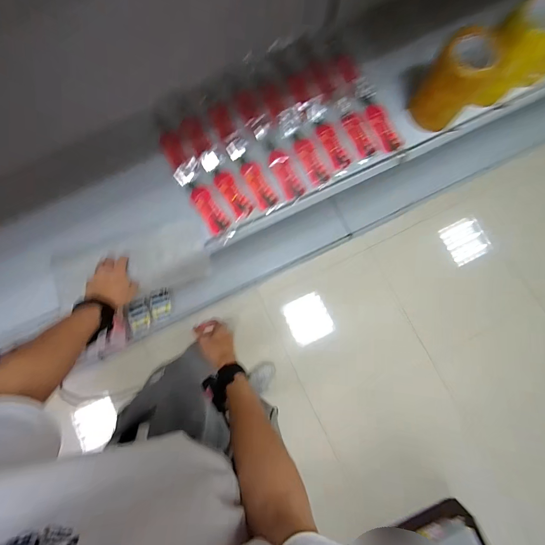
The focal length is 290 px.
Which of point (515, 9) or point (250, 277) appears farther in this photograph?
point (250, 277)

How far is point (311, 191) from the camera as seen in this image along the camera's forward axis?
706 millimetres

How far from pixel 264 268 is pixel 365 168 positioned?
73.8cm

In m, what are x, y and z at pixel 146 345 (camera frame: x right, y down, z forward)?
(-0.584, 0.340, 1.369)

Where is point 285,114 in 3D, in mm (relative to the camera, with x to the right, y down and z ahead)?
(31, -383, 715)

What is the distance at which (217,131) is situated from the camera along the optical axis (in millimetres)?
727

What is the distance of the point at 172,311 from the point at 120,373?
15.18 inches

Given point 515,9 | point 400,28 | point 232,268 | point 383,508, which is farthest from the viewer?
point 383,508

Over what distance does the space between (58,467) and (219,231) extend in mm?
530

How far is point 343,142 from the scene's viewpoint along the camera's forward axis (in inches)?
28.20

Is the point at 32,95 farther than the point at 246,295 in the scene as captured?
No

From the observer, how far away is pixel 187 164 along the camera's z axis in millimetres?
699

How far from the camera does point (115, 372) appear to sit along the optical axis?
1329 millimetres

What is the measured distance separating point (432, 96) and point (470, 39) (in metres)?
0.10

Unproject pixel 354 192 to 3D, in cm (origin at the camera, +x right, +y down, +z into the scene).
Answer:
(37.0, -35.8, 132.2)

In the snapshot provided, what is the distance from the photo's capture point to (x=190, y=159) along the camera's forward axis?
0.70 metres

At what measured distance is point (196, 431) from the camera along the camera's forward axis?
53.4 centimetres

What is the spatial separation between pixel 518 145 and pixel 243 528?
2.05m

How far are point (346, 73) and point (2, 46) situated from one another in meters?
0.71

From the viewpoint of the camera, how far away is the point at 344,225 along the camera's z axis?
4.472 ft

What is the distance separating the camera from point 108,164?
744 mm

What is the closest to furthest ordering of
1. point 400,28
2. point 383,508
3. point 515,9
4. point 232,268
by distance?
point 515,9 < point 400,28 < point 232,268 < point 383,508

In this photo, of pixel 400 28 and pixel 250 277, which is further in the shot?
pixel 250 277
